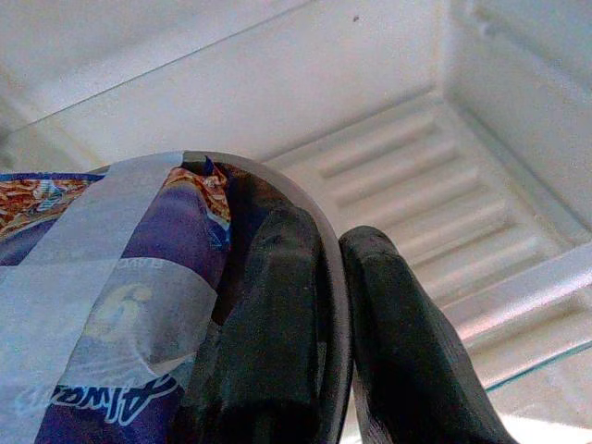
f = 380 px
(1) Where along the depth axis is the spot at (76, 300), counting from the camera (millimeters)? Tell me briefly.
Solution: Its depth is about 86 mm.
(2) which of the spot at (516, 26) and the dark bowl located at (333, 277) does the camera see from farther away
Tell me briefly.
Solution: I'd go with the spot at (516, 26).
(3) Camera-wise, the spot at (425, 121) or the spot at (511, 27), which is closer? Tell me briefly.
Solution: It looks like the spot at (511, 27) is nearer.
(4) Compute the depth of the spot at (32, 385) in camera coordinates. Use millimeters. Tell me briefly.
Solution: Roughly 73 mm from the viewpoint.
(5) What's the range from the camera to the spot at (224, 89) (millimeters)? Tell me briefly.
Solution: 267 mm from the camera.
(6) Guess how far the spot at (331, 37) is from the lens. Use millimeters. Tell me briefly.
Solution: About 260 mm from the camera.
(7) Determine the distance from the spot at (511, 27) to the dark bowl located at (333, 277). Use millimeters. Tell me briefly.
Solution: The distance is about 284 mm.
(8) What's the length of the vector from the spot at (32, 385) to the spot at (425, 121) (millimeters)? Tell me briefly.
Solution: The distance is about 326 mm.
